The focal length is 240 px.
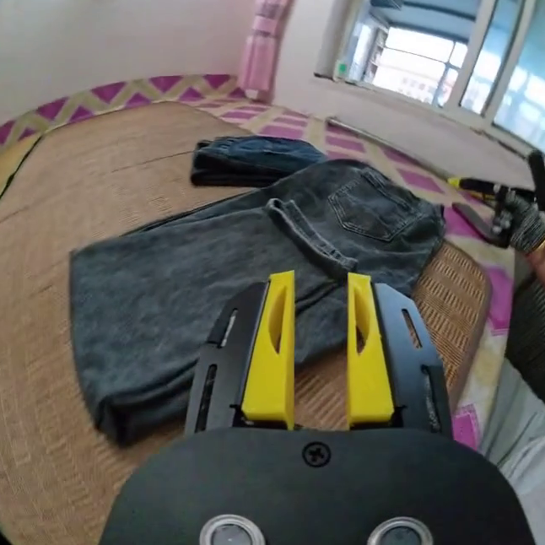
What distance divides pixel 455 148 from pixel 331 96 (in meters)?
0.836

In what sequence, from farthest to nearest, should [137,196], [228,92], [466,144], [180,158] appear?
[228,92], [466,144], [180,158], [137,196]

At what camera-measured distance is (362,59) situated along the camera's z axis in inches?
43.95

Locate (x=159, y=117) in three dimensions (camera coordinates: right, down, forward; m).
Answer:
(-0.592, -0.738, 0.976)

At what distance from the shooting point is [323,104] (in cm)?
129.1

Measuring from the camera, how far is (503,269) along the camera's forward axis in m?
0.384

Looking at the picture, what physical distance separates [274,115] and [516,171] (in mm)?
1391

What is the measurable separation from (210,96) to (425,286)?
2.147m

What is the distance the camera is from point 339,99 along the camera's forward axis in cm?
119.6

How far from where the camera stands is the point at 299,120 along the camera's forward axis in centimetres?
124.7

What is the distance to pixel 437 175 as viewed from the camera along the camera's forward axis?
864 millimetres

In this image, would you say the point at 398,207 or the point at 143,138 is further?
the point at 143,138

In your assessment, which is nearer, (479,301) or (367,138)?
(479,301)

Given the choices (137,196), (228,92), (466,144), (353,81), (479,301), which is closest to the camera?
(479,301)

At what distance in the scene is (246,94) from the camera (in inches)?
68.29

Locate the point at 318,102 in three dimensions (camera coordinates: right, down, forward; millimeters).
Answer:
(249, -1127, 1313)

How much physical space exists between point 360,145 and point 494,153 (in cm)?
69.1

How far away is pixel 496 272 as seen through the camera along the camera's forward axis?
0.371 meters

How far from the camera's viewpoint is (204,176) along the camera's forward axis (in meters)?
0.478

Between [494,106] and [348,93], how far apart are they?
854 mm

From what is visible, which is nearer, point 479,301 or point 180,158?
point 479,301

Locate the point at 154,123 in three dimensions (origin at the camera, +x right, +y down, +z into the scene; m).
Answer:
(-0.554, -0.639, 0.884)

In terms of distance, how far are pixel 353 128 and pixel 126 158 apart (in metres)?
1.138
